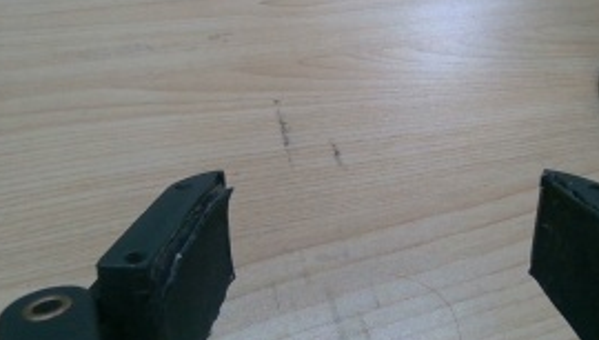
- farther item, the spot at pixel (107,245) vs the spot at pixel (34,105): spot at pixel (34,105)
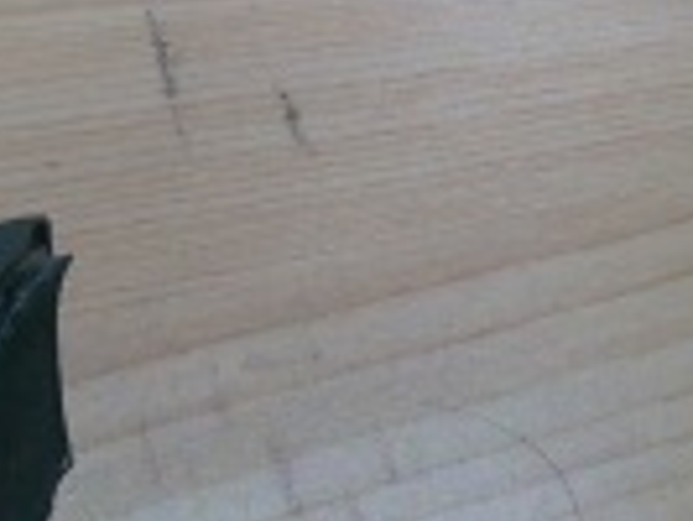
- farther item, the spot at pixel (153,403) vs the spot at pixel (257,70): spot at pixel (257,70)
